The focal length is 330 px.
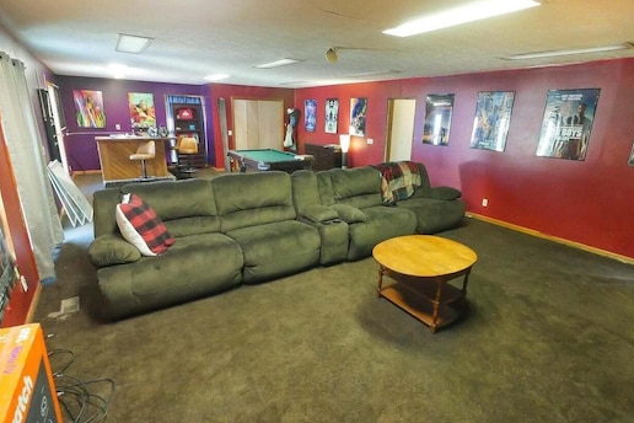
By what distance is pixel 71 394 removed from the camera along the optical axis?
1.93m

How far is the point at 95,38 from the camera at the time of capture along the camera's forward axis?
144 inches

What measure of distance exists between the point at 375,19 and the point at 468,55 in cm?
183

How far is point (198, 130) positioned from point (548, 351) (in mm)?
9526

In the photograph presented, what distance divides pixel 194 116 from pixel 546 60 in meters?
8.52

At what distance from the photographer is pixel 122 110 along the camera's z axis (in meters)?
8.66

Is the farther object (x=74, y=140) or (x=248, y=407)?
(x=74, y=140)

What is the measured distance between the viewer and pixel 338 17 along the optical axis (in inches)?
96.6

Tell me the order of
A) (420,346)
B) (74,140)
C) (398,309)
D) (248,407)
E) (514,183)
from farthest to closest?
1. (74,140)
2. (514,183)
3. (398,309)
4. (420,346)
5. (248,407)

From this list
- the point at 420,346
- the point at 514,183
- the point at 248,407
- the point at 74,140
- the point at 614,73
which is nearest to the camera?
the point at 248,407

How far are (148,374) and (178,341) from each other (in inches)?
12.3

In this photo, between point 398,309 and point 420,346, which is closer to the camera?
point 420,346

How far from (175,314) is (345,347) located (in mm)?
1395

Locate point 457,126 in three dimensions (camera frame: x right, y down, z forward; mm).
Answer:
(2360, -1427, 5386)

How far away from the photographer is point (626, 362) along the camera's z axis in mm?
2127

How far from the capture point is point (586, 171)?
12.8ft

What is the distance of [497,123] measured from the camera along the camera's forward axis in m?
4.79

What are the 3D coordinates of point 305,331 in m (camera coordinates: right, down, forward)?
(-0.08, 0.89, 2.46)

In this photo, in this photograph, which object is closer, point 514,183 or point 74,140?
point 514,183

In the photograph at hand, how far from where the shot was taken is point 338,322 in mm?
2555

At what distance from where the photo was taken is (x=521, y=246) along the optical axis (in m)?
4.07

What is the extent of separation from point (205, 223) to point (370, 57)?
2.80 metres

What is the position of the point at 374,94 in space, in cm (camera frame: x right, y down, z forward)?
(125, -255, 709)
